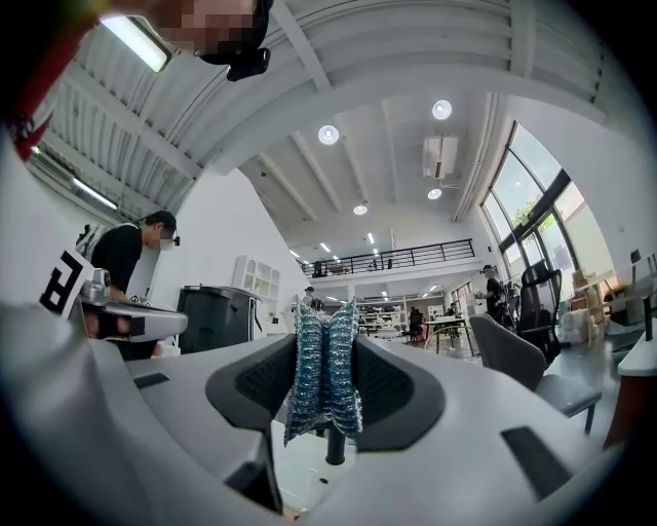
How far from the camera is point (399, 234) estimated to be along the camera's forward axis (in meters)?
6.269

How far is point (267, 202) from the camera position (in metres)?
6.897

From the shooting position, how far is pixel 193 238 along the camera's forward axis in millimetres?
1198

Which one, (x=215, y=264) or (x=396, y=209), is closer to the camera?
(x=215, y=264)

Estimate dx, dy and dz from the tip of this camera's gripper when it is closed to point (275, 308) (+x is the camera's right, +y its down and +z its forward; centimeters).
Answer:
(-110.5, 93.3, 292.2)

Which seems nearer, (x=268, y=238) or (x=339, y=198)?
(x=268, y=238)

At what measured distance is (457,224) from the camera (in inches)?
210.20

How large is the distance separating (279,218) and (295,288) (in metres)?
5.155

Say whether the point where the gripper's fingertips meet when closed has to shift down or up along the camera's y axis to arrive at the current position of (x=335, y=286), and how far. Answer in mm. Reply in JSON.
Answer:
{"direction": "down", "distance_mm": 1009}

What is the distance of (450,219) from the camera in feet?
18.089

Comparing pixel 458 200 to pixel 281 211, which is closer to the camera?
pixel 458 200

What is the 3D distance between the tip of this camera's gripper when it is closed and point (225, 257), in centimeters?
272.9

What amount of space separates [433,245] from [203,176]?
274.61 inches

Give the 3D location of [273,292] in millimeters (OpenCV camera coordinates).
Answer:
(-1157, 647, 3067)

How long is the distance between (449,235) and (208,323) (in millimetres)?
7493

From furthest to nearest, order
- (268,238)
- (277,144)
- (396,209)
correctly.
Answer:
(396,209)
(277,144)
(268,238)

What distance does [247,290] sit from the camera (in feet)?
7.968

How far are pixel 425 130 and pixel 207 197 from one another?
579.0 centimetres

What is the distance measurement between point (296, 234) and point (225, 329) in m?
7.571

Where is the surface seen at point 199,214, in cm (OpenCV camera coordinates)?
(-129.9, -47.1, 124.5)

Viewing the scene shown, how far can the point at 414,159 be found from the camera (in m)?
4.487

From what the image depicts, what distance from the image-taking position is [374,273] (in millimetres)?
6013

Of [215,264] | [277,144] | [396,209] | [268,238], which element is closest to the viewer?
[215,264]

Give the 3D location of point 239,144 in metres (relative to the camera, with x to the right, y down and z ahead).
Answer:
(-0.872, -1.138, 1.165)

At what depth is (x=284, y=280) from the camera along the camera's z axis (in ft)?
12.037

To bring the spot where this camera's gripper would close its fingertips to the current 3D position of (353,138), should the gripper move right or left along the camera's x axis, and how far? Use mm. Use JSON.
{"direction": "right", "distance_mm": 788}

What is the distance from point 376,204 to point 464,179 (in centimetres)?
381.2
